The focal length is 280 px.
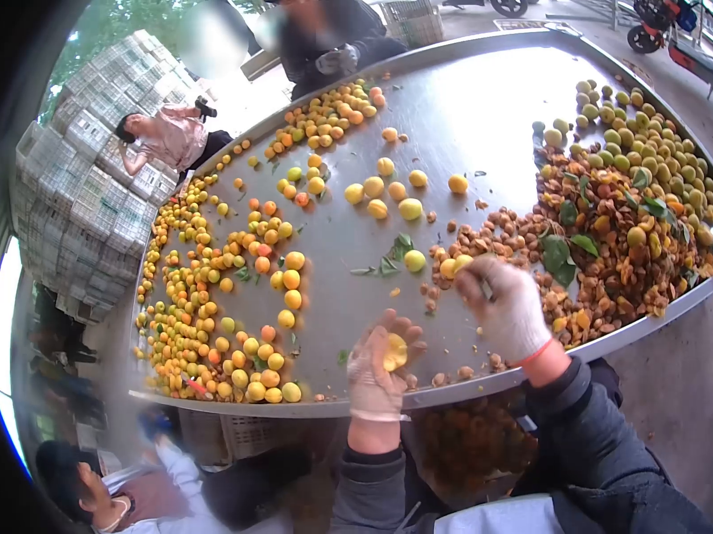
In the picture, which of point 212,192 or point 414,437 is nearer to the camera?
point 414,437

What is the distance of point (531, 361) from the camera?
227 mm

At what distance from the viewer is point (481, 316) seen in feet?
0.825

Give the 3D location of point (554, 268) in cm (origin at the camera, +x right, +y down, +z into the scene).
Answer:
(32.4, 0.2, 36.8)

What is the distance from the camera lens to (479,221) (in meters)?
0.471

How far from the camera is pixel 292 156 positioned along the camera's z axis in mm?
839

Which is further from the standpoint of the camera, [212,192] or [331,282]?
[212,192]

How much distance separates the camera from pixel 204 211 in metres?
0.966

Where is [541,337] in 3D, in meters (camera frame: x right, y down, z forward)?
(0.186, 0.073, 0.226)

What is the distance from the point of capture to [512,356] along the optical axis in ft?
0.780

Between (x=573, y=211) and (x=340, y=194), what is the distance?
1.724 ft

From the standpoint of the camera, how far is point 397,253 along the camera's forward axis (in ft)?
1.706

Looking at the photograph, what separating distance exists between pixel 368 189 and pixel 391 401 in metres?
0.440

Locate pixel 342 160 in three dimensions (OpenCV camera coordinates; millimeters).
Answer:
(-44, -289, 709)

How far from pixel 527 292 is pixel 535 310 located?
0.022 metres

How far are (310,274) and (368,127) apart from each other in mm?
467

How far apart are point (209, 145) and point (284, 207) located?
1077 mm

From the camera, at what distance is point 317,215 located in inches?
26.59

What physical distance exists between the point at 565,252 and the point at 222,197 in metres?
1.074

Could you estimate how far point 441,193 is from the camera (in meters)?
0.536
